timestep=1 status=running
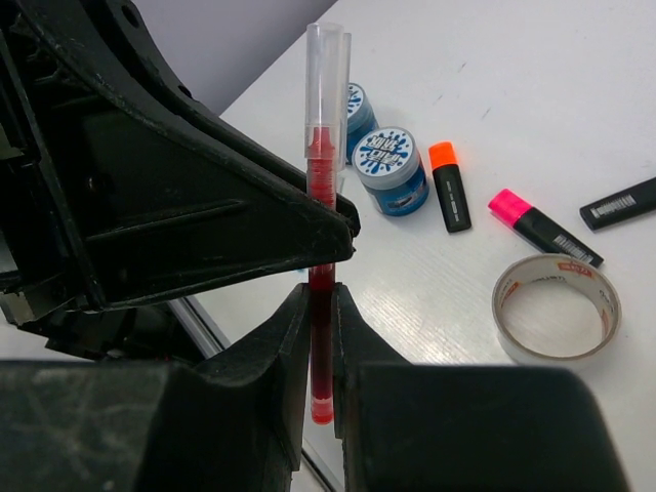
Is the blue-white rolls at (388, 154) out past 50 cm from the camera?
No.
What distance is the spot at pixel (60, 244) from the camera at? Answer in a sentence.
The range from the camera to the spot at pixel (60, 244) is 12.0 cm.
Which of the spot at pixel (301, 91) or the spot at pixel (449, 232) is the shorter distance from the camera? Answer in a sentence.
Between the spot at pixel (449, 232) and the spot at pixel (301, 91), the nearer to the camera turns out to be the spot at pixel (449, 232).
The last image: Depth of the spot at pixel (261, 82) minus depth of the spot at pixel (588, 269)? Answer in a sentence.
The distance from the camera to the spot at pixel (261, 82) exceeds that to the spot at pixel (588, 269) by 35.0 cm.
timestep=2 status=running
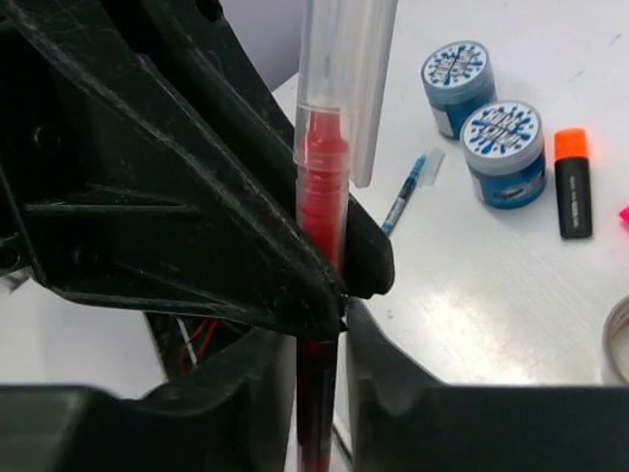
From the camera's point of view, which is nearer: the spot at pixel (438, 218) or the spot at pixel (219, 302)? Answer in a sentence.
Between the spot at pixel (219, 302) and the spot at pixel (438, 218), the nearer to the camera turns out to be the spot at pixel (219, 302).
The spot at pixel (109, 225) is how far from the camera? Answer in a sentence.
The image puts the spot at pixel (109, 225) at a depth of 11.8 cm.
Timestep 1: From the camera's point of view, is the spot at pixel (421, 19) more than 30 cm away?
Yes.
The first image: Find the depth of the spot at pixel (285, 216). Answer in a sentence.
The range from the camera to the spot at pixel (285, 216) is 12.7 cm.
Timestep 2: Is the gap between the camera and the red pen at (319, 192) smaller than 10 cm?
Yes.
